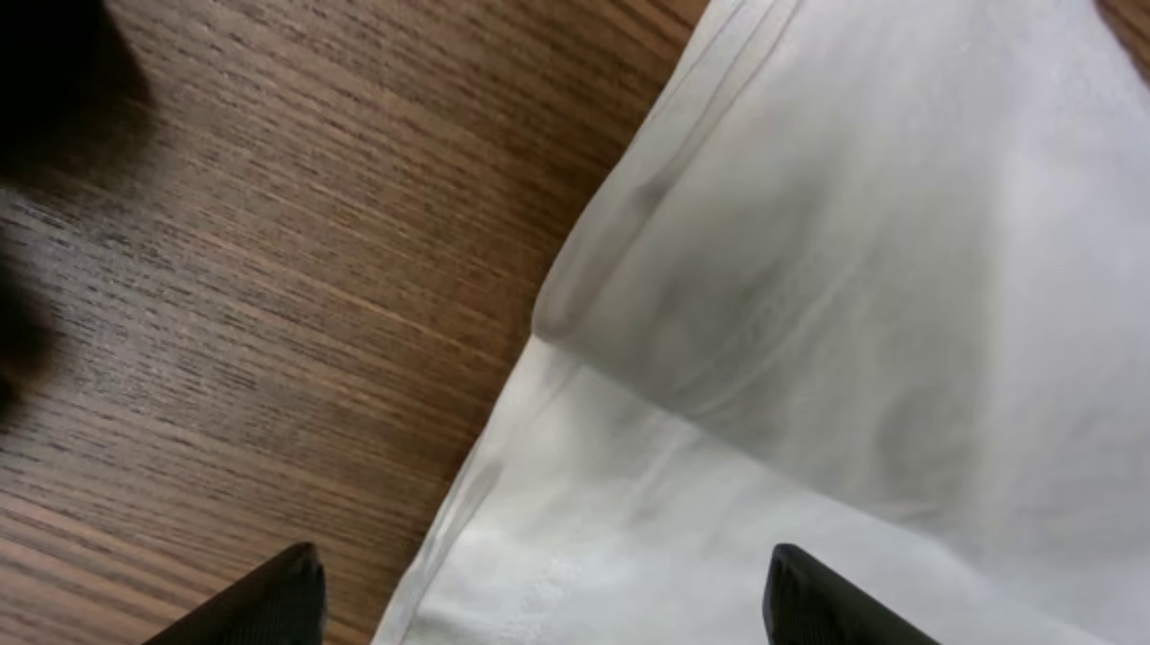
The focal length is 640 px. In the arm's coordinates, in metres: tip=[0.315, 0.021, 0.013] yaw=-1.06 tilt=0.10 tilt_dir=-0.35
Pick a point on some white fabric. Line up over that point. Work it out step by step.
White fabric: pixel (858, 291)
Going straight down, the gripper lands at: (535, 477)
Offset right in the image ≈ 0.057 m
Offset up in the image ≈ 0.036 m
Image right, in the arm's axes = (cos(yaw), sin(yaw)) = (cos(-1.06), sin(-1.06)) = (0.489, -0.872)
Image up, in the arm's axes = (-sin(yaw), cos(yaw)) = (0.872, 0.489)
Move = offset right × image right + offset up × image up = 0.057 × (0.489, -0.872) + 0.036 × (0.872, 0.489) = (0.059, -0.032) m
New position = tip + move = (0.315, 0.021) + (0.059, -0.032) = (0.374, -0.011) m
Distance to move = √(0.059² + (-0.032)²) = 0.067 m
Lined up before moving (within 0.02 m)? 0.067 ≥ 0.02, so no
